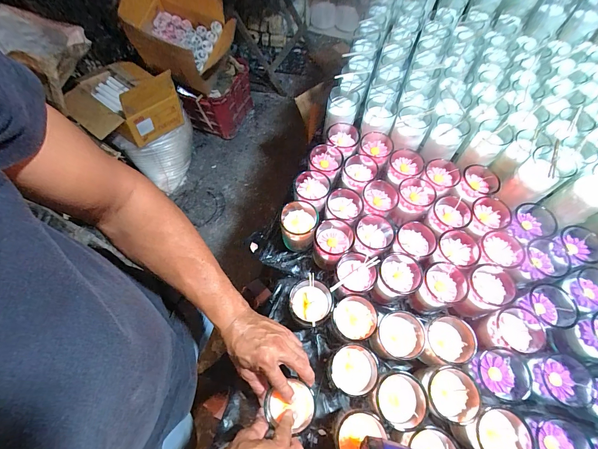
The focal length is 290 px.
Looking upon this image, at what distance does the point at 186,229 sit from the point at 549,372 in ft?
1.878

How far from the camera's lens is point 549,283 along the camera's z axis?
0.508m

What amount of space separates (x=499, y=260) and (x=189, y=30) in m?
1.471

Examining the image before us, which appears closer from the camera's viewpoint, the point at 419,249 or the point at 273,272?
the point at 419,249

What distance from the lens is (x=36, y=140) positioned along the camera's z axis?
0.228 m

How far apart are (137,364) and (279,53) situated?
206.8 cm

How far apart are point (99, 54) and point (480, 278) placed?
2074 mm

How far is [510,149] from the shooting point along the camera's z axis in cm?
60.7

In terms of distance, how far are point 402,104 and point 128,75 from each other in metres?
1.245

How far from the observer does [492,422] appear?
0.414 metres

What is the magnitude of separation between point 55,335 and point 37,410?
0.155ft

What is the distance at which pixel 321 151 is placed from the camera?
0.617 metres

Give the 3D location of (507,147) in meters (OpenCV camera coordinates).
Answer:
(0.429, -0.159, 0.604)

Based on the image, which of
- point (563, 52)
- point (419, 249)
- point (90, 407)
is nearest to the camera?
point (90, 407)

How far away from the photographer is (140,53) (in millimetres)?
1304

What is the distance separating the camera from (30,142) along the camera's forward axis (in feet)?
0.731

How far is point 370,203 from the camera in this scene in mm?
575

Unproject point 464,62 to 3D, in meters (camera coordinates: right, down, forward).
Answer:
(0.405, -0.398, 0.718)

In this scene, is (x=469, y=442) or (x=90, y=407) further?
(x=469, y=442)

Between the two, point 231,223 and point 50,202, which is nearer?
point 50,202

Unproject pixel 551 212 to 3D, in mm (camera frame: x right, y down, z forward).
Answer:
(492, -23, 571)

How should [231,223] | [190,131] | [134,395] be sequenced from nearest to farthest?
[134,395], [231,223], [190,131]

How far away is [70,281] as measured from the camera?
0.720 feet
